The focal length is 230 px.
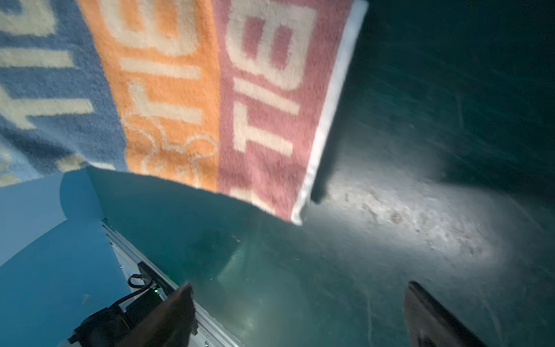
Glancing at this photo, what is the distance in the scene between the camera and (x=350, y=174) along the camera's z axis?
0.461 feet

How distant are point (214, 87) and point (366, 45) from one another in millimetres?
87

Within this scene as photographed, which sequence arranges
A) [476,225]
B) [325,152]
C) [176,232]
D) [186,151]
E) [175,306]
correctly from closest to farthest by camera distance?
[175,306] < [476,225] < [325,152] < [186,151] < [176,232]

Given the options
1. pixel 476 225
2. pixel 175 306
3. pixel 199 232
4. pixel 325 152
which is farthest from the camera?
pixel 199 232

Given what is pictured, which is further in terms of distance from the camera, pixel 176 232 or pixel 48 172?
pixel 176 232

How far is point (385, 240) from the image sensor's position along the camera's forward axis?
0.142 m

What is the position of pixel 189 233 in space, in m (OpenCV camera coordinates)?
(-0.119, 0.077, 0.326)

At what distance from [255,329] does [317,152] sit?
0.272 meters

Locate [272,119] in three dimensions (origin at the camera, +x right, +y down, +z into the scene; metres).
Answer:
(-0.003, -0.030, 0.135)

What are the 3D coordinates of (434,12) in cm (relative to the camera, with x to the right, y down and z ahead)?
(6.5, -6.2, 9.0)

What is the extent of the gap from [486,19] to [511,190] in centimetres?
6.7

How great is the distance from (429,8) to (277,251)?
0.632ft

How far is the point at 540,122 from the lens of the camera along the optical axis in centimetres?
8.1

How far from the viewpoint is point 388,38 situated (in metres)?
0.103

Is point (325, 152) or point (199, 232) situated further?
point (199, 232)

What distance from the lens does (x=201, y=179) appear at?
17.4 centimetres

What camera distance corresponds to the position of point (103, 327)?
1.347 ft

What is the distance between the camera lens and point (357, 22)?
3.79 inches

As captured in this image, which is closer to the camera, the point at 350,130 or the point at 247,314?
the point at 350,130

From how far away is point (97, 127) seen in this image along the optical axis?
0.168 meters

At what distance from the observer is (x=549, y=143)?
0.082m

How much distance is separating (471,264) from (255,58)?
0.496ft

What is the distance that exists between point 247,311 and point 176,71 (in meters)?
0.276
